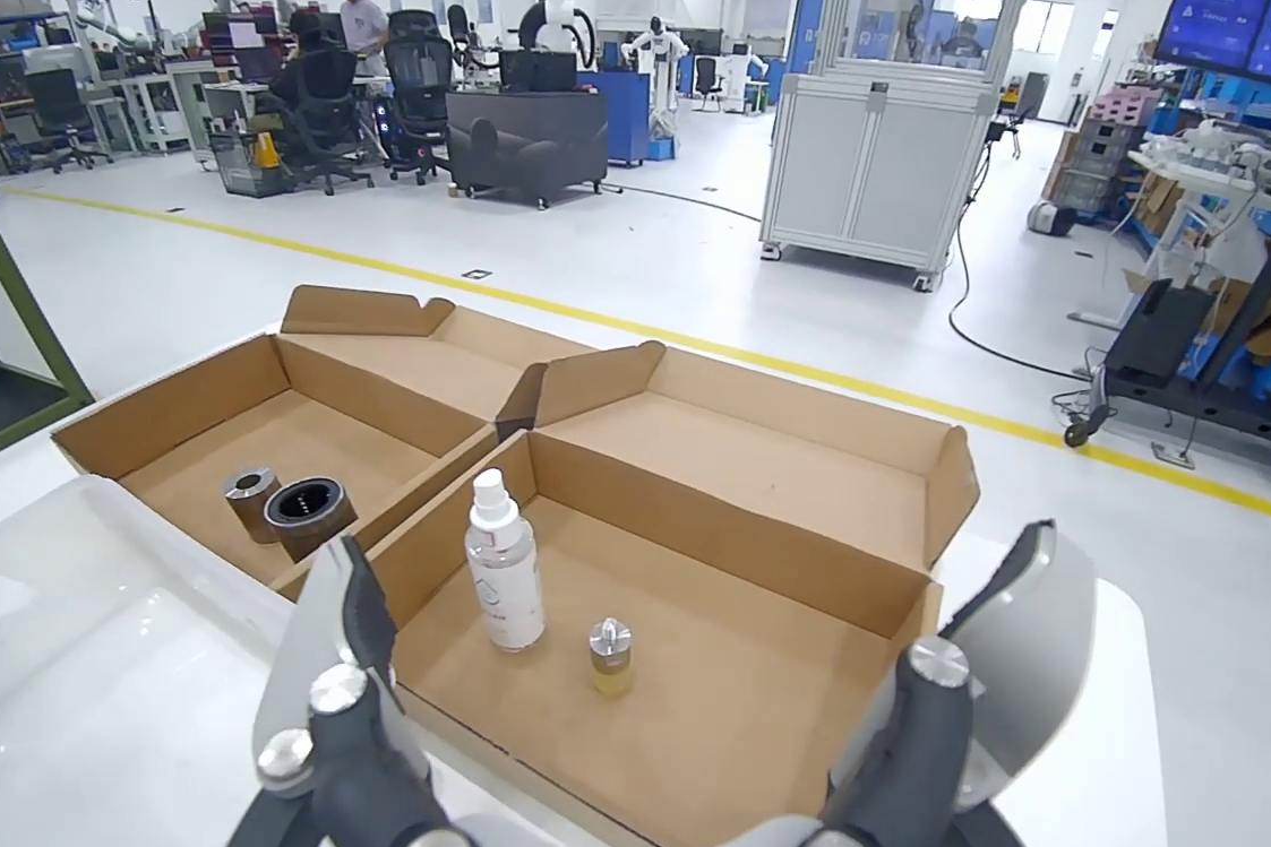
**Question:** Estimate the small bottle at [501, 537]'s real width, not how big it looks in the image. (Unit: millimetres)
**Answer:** 37

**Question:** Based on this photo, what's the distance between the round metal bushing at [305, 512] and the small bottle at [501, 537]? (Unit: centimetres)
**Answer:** 18.6

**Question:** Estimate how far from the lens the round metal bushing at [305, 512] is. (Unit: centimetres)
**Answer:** 38.5

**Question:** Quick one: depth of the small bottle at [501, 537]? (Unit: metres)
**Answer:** 0.302

